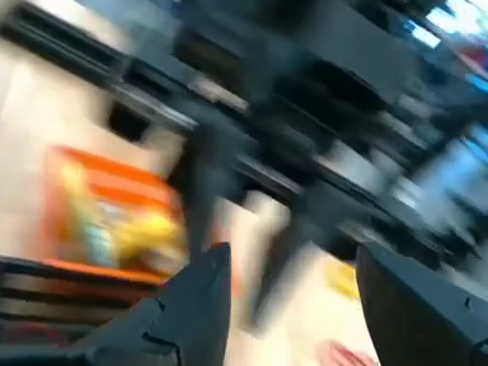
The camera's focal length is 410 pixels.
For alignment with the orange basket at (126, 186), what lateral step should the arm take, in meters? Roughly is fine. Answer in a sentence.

That's 0.13 meters left.

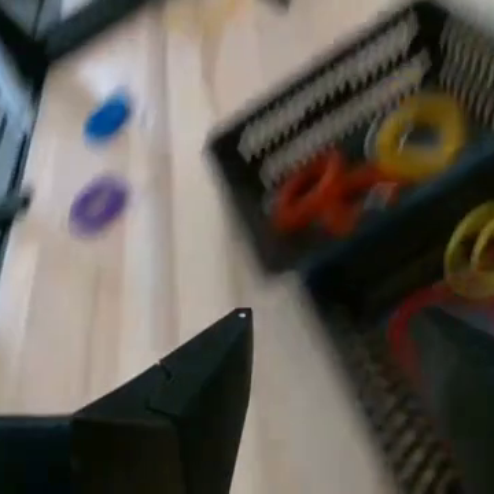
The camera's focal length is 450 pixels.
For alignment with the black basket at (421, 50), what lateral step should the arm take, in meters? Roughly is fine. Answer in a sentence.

That's 0.06 meters right.

